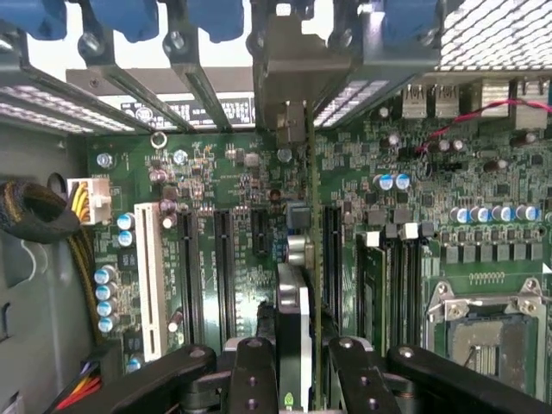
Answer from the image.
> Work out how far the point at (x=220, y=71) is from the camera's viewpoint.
about 9 centimeters
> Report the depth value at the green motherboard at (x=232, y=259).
about 19 centimeters
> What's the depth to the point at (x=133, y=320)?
about 19 centimeters
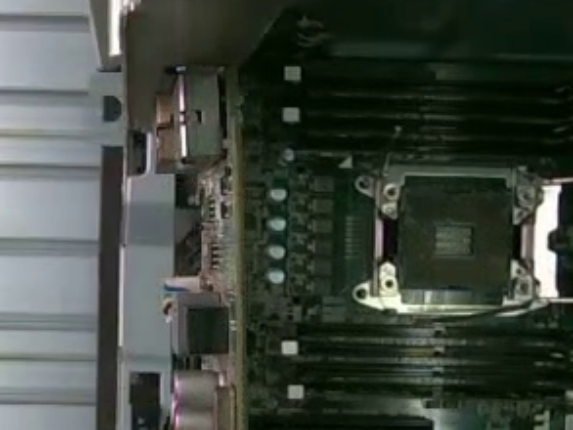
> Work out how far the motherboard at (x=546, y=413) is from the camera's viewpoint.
about 41 centimeters
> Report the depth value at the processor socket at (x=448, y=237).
about 41 centimeters
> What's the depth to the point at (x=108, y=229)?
about 38 centimeters
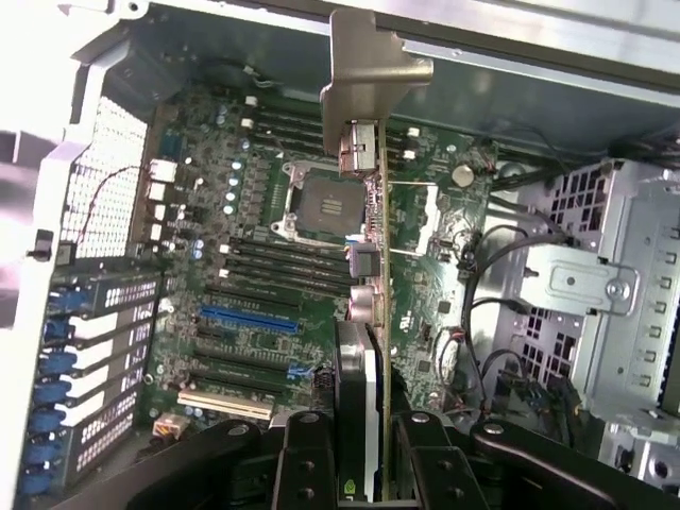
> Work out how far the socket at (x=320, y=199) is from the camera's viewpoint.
about 39 centimeters
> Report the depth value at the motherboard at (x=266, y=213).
about 39 centimeters
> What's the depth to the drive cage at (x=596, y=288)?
about 31 centimeters
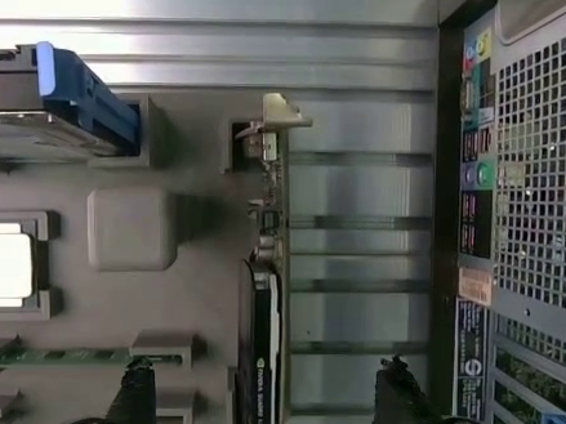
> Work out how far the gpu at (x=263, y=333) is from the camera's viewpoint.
about 24 centimeters
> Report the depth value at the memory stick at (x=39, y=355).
about 29 centimeters
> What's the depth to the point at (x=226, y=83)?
about 31 centimeters
